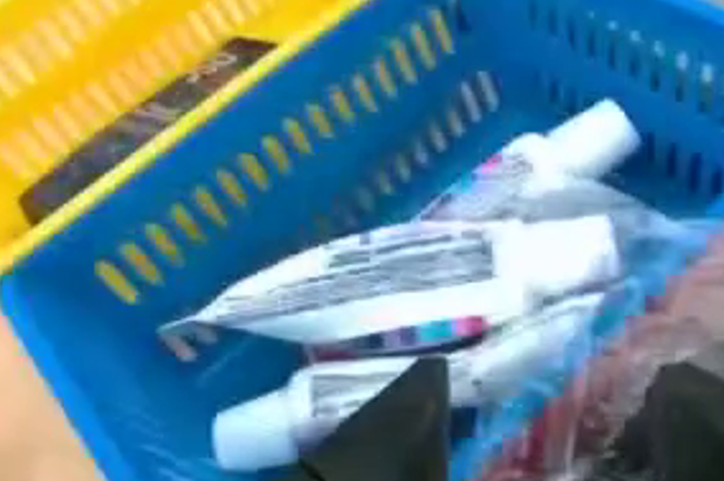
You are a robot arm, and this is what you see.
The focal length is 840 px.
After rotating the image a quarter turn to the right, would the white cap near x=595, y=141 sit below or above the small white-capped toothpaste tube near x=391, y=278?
below
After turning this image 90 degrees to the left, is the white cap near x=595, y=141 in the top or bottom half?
top
